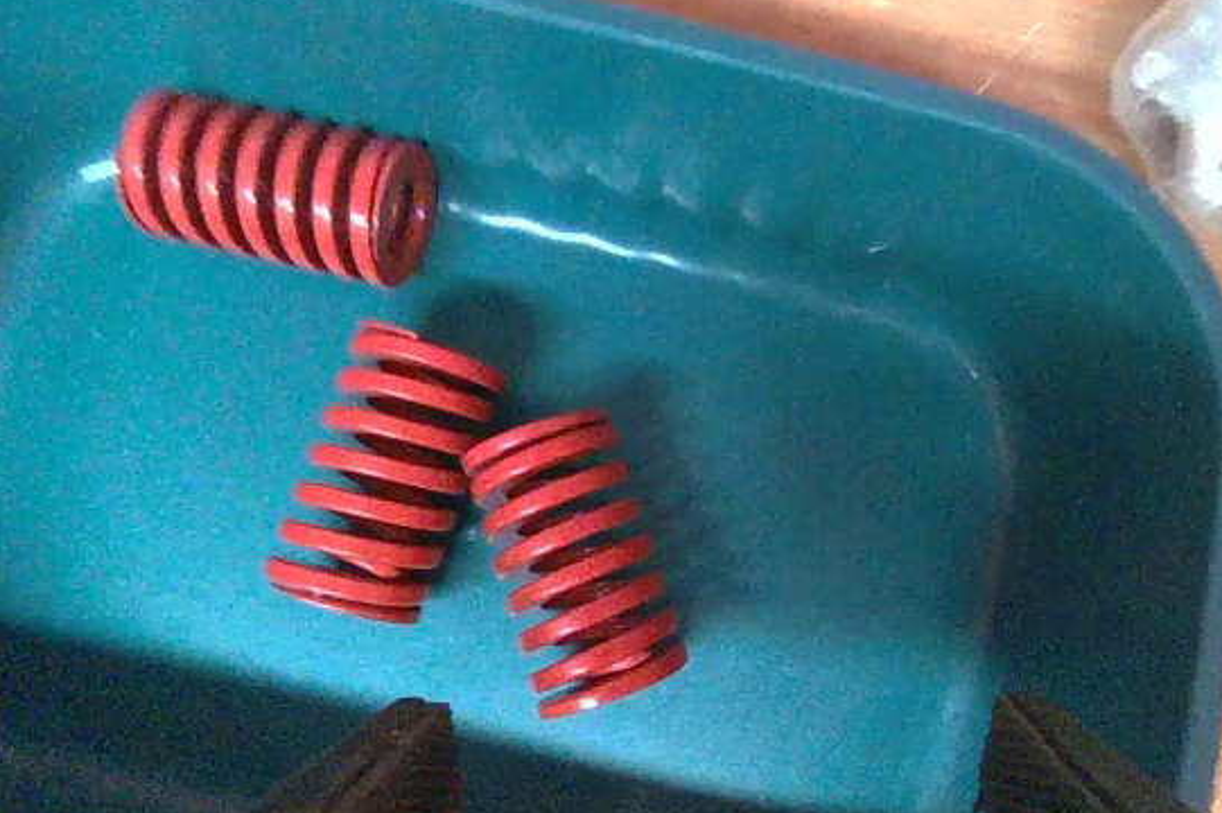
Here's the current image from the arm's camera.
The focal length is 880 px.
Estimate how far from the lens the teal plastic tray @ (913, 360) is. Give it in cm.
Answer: 19 cm
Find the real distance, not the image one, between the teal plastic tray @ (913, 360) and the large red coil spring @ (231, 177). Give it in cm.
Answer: 14 cm
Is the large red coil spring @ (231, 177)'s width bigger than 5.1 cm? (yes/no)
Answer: no
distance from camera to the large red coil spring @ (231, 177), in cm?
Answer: 16 cm
